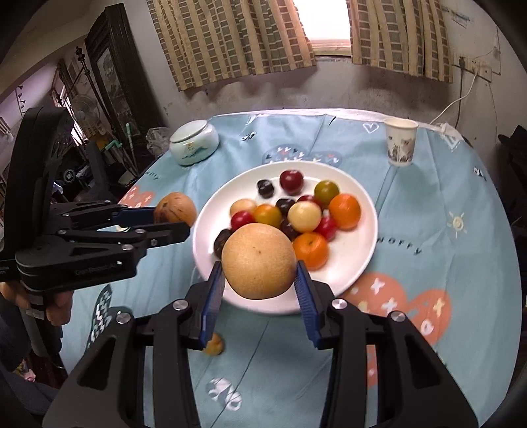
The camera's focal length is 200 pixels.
Side to side, the width of the smooth tan round fruit at pixel (259, 259) is about 4.0 centimetres.
The nearer to the camera, of the white plate at pixel (352, 249) and the dark wrinkled fruit at pixel (266, 189), is the white plate.
In terms of distance to the camera, between the smooth yellow-orange fruit at pixel (176, 207) and the smooth tan round fruit at pixel (259, 259) the larger belongs to the smooth yellow-orange fruit.
